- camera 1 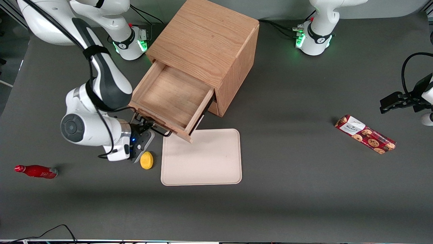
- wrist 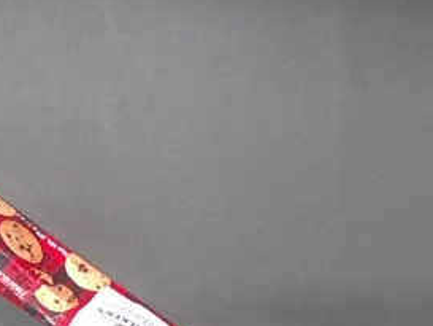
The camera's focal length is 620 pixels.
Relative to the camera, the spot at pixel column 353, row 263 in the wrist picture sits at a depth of 0.547 m.
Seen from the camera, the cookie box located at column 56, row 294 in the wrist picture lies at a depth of 0.485 m.
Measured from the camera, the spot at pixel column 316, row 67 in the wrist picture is 0.543 m away.
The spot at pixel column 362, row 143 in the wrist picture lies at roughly 0.545 m from the camera.
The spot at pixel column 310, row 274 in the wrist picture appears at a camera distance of 0.547 m.
